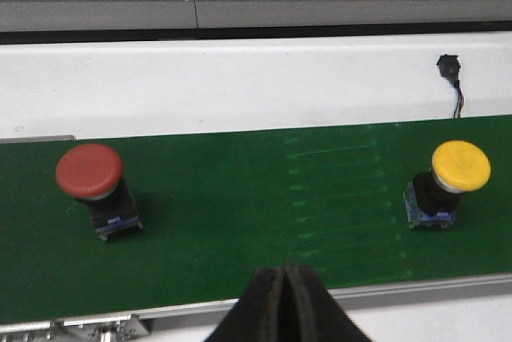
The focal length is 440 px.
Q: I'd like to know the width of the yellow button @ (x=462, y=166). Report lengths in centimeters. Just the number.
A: 3.7
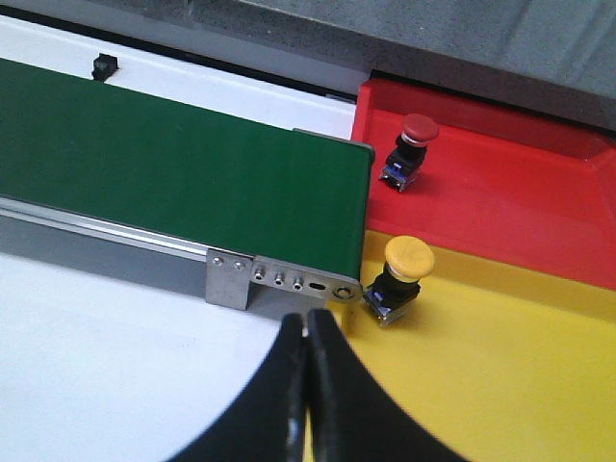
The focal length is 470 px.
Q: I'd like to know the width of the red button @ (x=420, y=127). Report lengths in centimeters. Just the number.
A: 3.5
